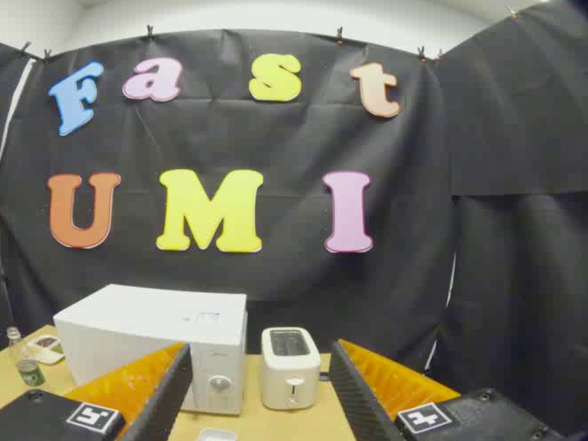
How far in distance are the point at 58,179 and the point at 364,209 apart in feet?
3.66

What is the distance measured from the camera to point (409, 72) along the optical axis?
0.99 meters

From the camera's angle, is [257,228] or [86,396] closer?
[86,396]

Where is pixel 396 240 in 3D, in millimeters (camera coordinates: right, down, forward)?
(372, 76, 975)

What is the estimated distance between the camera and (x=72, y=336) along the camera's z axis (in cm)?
40.5

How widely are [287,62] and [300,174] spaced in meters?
0.52

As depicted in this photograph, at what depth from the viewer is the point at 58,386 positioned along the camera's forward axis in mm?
393

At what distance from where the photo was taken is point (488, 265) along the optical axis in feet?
2.62

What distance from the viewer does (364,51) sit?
3.209 feet

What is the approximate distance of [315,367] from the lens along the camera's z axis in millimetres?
532

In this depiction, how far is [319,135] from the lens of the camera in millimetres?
963

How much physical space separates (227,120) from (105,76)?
55.8 centimetres

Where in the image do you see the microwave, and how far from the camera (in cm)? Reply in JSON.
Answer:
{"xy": [151, 333], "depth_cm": 43.6}

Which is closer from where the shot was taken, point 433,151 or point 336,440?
point 336,440

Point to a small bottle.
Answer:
(26, 363)

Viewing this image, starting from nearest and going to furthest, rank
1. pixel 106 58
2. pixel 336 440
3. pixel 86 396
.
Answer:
1. pixel 86 396
2. pixel 336 440
3. pixel 106 58

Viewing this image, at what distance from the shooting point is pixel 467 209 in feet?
3.01

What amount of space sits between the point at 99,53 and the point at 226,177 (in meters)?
0.87

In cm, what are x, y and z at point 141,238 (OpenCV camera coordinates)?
(-51.0, 6.5, 84.8)

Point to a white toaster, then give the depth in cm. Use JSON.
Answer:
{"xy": [289, 366], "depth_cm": 52.0}
